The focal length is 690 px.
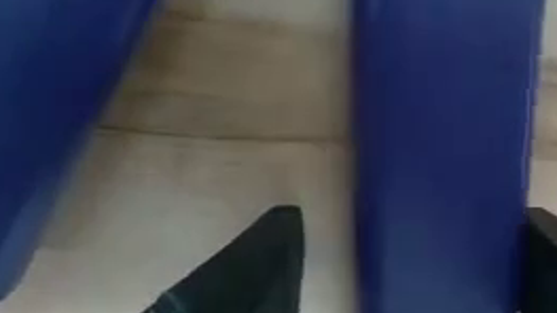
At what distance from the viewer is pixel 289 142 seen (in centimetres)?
10.4

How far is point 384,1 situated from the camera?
0.268 feet

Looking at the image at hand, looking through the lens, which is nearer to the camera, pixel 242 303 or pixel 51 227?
pixel 242 303

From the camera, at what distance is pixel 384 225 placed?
9.3 centimetres

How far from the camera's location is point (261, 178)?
106 mm

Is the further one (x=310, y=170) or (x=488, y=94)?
(x=310, y=170)

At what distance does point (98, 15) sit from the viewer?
0.083 metres

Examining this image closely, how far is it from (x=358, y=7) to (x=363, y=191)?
25 millimetres

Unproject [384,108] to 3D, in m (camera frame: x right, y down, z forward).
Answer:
(0.014, -0.006, 0.087)

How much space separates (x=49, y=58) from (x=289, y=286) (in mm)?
41

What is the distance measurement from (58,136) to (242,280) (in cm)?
3.0

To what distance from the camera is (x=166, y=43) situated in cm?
9.8

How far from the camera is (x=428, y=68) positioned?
0.084m

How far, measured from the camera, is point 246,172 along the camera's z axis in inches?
4.18

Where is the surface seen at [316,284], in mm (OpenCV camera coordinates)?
(7, 21, 114)

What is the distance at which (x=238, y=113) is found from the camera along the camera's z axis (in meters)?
0.102

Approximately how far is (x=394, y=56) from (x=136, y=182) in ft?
0.148

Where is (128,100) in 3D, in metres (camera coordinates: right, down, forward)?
(-0.021, -0.008, 0.101)

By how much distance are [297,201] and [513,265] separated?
0.111 ft

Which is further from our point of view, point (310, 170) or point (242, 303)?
point (310, 170)
